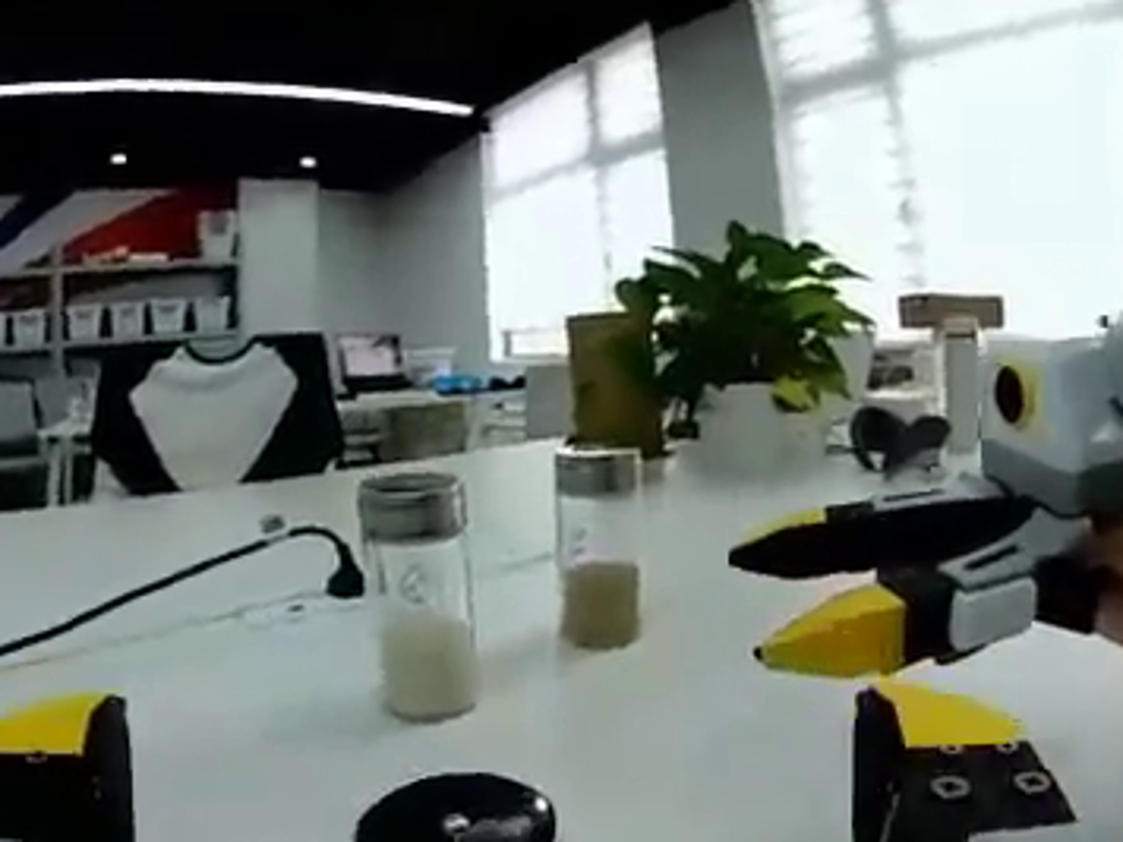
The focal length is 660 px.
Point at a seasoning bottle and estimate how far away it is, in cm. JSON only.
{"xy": [597, 525], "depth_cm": 38.3}
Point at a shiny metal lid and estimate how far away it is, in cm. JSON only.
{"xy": [402, 509], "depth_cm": 30.3}
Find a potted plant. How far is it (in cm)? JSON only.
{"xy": [752, 323], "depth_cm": 88.5}
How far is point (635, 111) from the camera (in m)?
3.197
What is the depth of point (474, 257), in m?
4.580
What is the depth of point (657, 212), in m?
3.165
